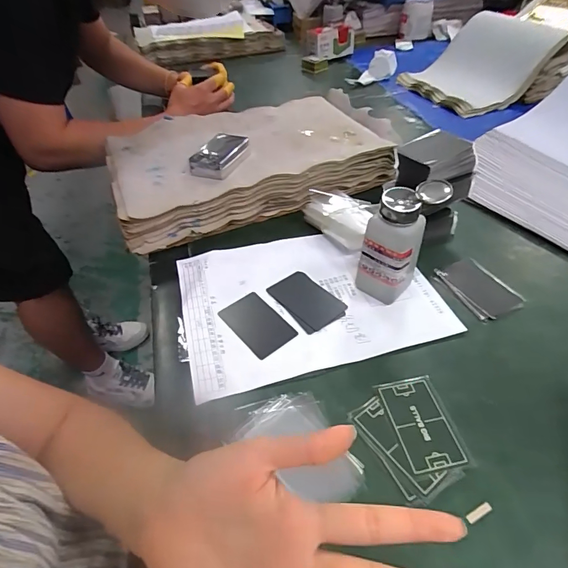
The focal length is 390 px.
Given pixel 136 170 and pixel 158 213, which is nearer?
pixel 158 213

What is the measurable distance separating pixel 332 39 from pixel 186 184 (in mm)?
894

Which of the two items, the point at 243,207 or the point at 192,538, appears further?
the point at 243,207

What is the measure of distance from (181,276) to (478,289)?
14.51 inches

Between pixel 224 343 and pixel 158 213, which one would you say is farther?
pixel 158 213

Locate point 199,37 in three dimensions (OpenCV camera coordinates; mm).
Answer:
(-255, -740, 1146)

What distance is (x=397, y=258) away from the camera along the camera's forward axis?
0.412 m

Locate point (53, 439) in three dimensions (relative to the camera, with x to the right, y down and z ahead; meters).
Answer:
(-0.181, 0.122, 0.313)

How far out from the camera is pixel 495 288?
0.471m

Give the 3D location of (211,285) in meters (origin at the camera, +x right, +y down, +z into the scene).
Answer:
(-0.090, 0.001, 0.485)

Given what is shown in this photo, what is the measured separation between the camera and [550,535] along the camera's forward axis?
0.985 feet

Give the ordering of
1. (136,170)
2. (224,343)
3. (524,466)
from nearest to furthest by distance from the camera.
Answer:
(524,466) < (224,343) < (136,170)

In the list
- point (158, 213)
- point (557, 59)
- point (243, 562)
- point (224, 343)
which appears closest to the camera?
point (243, 562)

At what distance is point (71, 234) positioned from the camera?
1821 millimetres

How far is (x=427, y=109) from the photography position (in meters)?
0.898

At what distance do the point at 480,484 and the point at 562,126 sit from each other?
65.3 cm

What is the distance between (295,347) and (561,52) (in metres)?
0.938

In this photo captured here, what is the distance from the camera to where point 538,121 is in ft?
2.269

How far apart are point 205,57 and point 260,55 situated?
0.191 m

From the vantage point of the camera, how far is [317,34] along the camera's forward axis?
3.715 feet

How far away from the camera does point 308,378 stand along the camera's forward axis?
394 mm

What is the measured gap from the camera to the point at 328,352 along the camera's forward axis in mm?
419

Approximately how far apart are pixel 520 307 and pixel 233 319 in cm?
33.2
